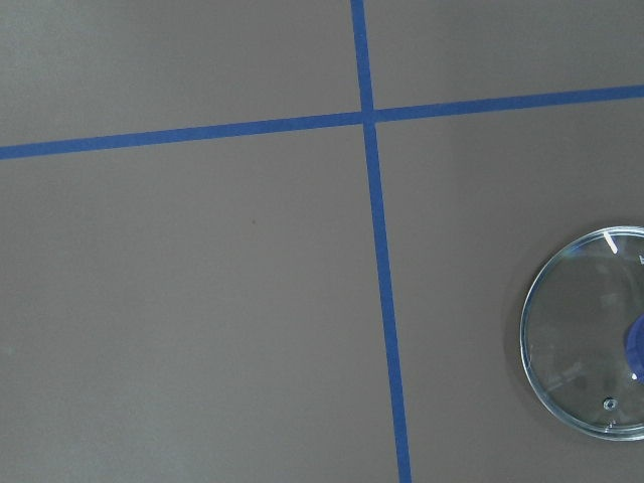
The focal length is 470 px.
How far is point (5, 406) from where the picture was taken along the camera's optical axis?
37.4 cm

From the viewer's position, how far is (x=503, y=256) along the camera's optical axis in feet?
1.243

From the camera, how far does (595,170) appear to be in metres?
0.379

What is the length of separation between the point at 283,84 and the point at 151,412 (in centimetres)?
28.4

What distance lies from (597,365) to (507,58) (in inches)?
10.24

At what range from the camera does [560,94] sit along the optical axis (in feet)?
1.237

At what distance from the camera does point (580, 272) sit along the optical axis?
1.245 ft

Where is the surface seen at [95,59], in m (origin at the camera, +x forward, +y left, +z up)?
(0.370, 0.180, 0.146)

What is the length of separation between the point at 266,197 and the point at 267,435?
192mm

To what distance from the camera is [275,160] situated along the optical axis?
0.374m

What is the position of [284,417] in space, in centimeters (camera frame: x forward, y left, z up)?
(37.8, 3.1, -14.1)

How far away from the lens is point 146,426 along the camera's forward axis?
1.235 feet

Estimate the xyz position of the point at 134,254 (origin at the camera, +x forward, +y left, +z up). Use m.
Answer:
(0.373, 0.150, -0.008)

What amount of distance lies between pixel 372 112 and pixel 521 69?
0.410 ft

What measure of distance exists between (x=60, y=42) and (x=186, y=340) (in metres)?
0.257

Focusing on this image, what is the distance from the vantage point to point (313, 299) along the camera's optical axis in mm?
377

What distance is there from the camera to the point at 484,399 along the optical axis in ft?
1.250

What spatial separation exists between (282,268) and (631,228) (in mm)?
283
